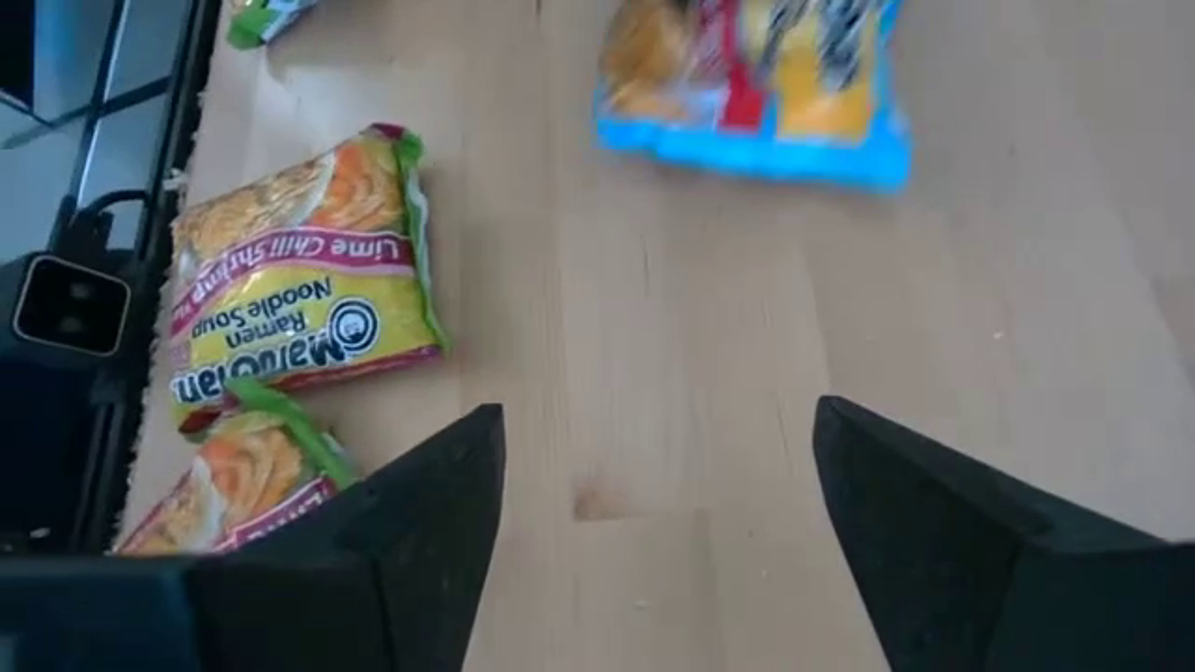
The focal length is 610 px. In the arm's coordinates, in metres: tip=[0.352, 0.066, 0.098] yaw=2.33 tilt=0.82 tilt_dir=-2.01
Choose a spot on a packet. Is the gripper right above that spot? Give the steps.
Packet: at (744, 90)
Where the gripper would land: (745, 505)
Offset right in the picture ≈ 0.016 m
Offset up in the picture ≈ 0.140 m
Picture right, in the arm's axes = (cos(yaw), sin(yaw)) = (cos(2.33), sin(2.33)) = (-0.688, 0.725)
Picture up, in the arm's axes = (-sin(yaw), cos(yaw)) = (-0.725, -0.688)
Move = offset right × picture right + offset up × picture up = 0.016 × (-0.688, 0.725) + 0.140 × (-0.725, -0.688) = (-0.113, -0.085) m
Goal = tip + move = (0.352, 0.066) + (-0.113, -0.085) = (0.239, -0.019) m
Distance to move = √((-0.113)² + (-0.085)²) = 0.141 m
Lined up (within 0.02 m)? 0.141 ≥ 0.02, so no
